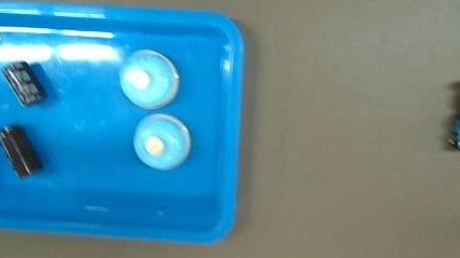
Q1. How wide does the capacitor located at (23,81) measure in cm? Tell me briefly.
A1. Approximately 2.9 cm.

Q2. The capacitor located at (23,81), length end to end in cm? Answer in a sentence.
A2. I make the capacitor located at (23,81) about 4.8 cm.

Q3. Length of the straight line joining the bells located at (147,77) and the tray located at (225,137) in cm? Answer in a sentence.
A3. It comes to 10.6 cm.

